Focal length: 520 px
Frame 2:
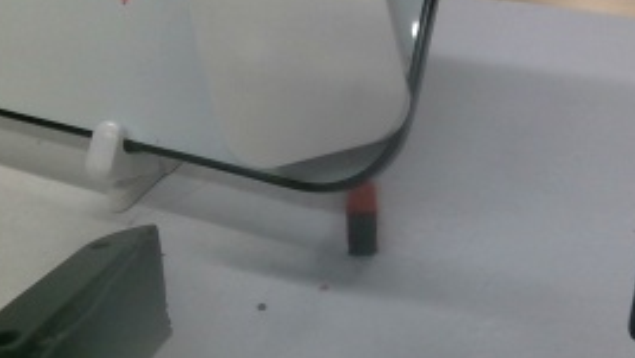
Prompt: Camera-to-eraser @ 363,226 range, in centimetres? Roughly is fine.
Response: 19

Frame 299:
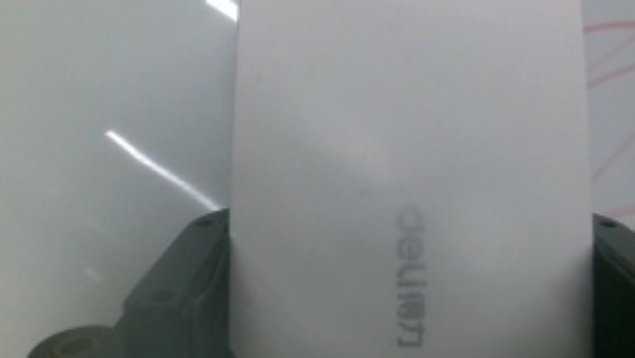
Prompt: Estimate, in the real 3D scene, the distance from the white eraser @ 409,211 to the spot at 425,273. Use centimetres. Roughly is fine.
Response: 1

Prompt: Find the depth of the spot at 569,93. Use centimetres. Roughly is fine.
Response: 8

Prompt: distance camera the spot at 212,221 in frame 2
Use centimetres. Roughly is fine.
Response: 21

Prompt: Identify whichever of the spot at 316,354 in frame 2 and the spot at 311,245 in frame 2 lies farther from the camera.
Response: spot at 311,245 in frame 2

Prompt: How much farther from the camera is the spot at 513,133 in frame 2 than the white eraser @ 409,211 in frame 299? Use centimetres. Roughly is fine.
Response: 17

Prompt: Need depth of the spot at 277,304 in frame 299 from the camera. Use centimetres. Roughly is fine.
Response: 8

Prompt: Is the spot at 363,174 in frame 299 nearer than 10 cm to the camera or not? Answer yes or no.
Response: yes

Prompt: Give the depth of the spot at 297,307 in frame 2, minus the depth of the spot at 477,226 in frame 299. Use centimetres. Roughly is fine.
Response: 10

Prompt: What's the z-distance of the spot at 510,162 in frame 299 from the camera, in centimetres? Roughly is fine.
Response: 8

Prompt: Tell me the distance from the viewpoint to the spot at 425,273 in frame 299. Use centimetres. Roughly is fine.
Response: 8

